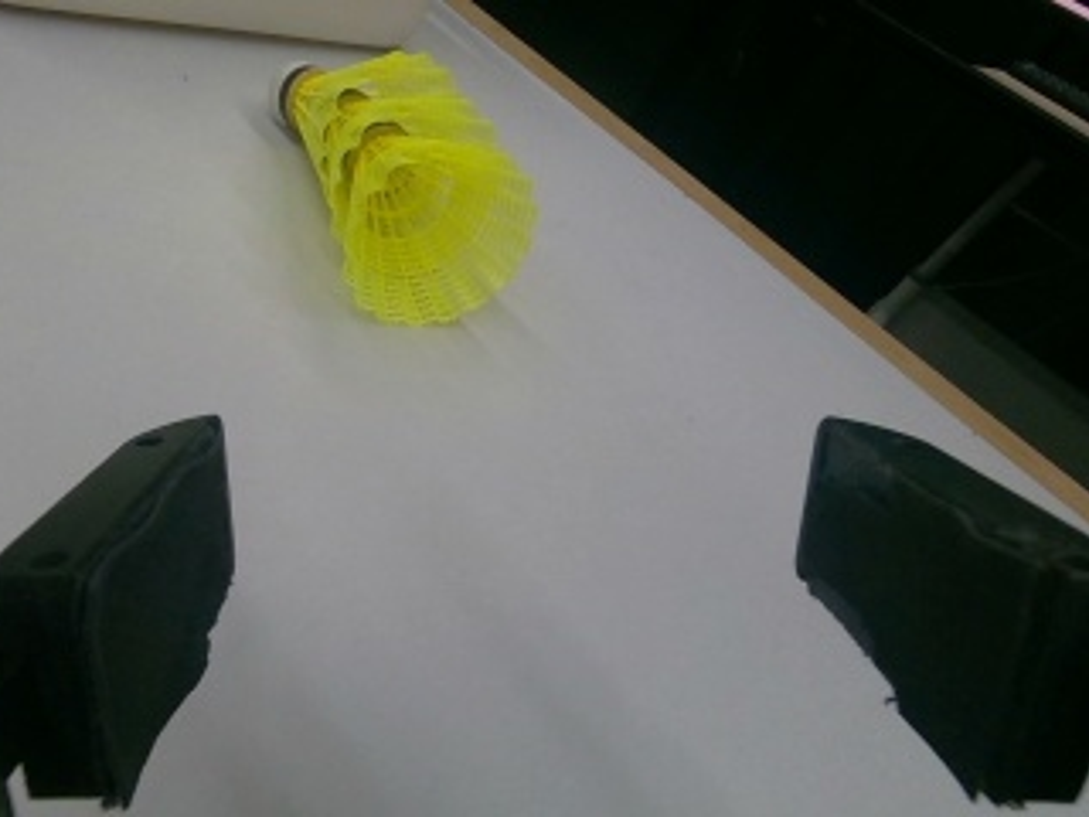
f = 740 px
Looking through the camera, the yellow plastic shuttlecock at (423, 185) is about 25.6 cm away.
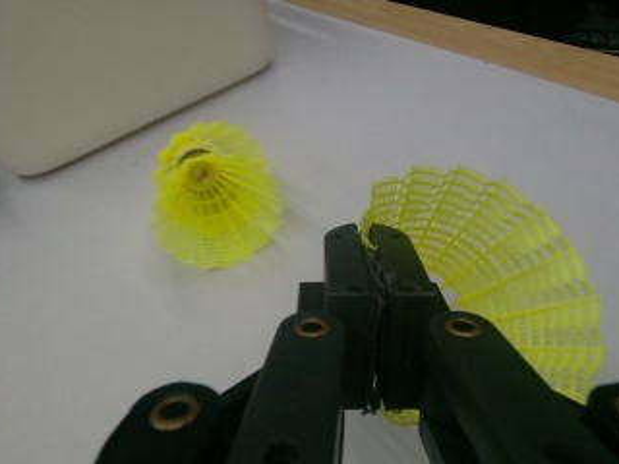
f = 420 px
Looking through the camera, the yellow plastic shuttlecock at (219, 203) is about 24.9 cm away.
